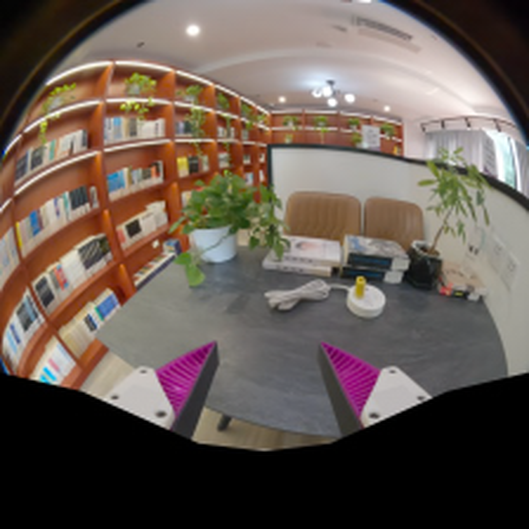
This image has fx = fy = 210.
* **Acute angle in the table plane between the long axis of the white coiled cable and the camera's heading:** 73°
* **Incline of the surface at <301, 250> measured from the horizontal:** 1°
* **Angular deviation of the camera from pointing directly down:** 60°
